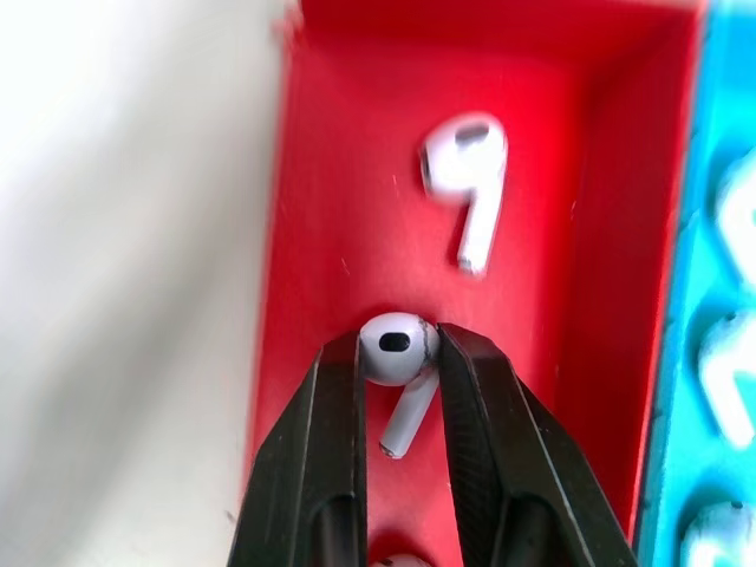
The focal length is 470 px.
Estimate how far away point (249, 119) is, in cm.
10.6
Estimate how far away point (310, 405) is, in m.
0.070
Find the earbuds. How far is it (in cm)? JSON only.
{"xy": [396, 350], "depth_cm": 9.3}
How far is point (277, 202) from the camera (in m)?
0.108
